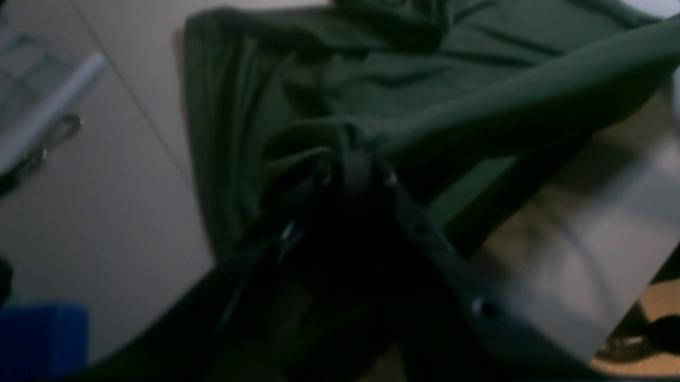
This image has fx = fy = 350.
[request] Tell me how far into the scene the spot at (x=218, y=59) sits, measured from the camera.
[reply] Maybe 0.333 m.
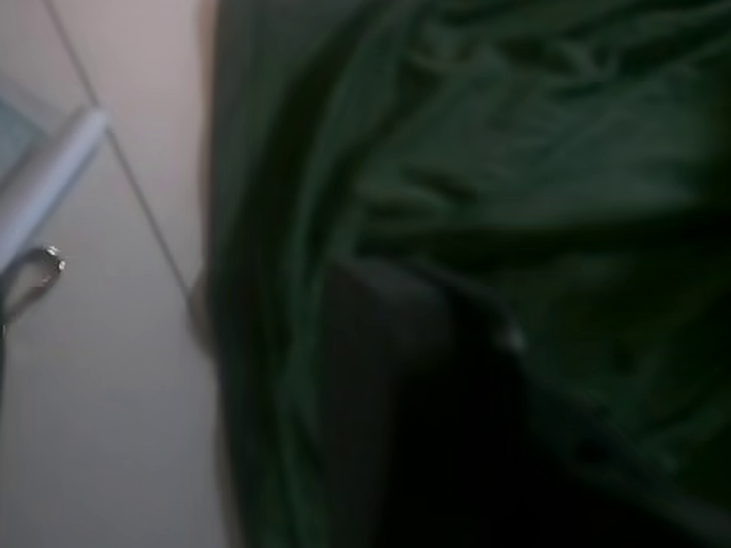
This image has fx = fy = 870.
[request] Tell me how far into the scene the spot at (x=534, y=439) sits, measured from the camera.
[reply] Maybe 0.084 m.
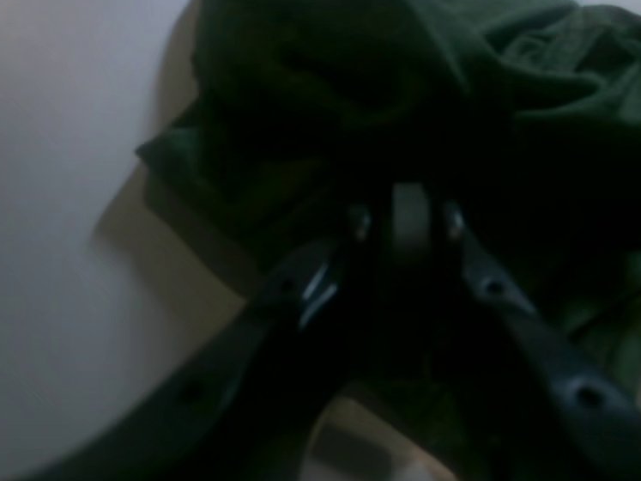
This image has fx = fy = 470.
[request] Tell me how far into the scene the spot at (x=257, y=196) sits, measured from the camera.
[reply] Maybe 0.140 m.
